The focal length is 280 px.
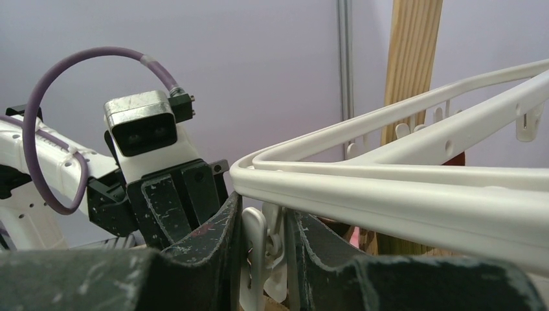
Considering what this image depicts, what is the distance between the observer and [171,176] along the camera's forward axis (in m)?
0.20

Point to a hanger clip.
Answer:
(254, 254)

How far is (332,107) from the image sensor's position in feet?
2.90

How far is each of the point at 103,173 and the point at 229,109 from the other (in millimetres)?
505

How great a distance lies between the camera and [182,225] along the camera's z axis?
0.646 feet

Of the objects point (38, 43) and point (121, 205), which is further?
point (38, 43)

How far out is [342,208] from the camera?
8.9 cm

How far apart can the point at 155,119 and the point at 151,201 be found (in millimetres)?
56

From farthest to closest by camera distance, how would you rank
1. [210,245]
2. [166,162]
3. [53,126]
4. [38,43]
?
[53,126], [38,43], [166,162], [210,245]

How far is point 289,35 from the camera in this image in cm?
77.7

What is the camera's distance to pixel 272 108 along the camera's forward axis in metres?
0.83

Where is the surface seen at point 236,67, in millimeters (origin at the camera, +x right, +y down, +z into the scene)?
(-105, -248, 769)

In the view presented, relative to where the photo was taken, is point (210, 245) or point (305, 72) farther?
point (305, 72)

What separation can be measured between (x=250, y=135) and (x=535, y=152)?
63.5cm

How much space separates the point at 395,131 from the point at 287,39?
61.8cm

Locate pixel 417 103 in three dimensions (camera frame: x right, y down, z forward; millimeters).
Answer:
(132, -49, 256)

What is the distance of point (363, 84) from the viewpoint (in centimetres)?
80.3

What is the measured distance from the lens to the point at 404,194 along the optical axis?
0.07 metres
